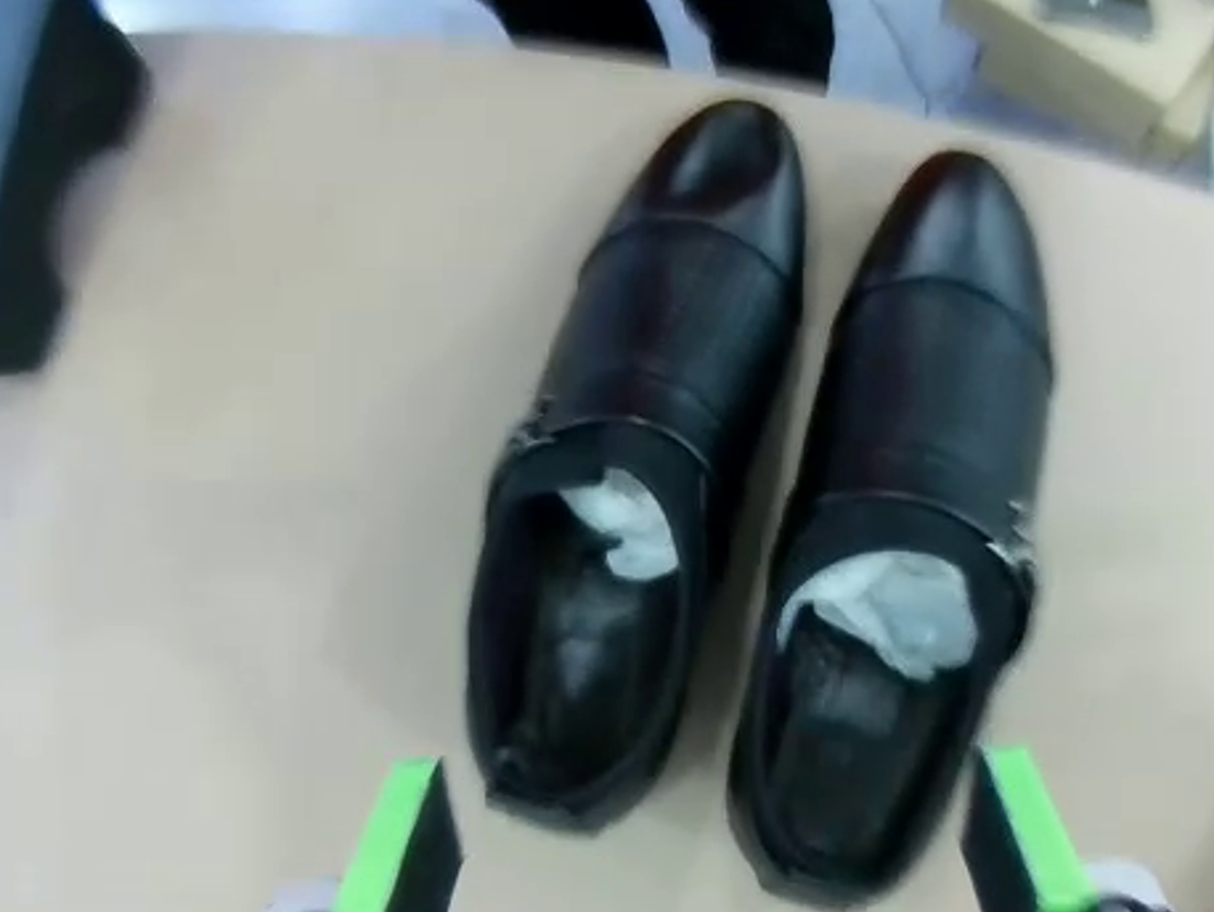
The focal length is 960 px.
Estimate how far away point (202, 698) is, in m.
0.375
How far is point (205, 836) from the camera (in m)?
0.368
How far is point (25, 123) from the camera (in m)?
0.334
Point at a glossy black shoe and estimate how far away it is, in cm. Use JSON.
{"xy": [671, 287], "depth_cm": 31.5}
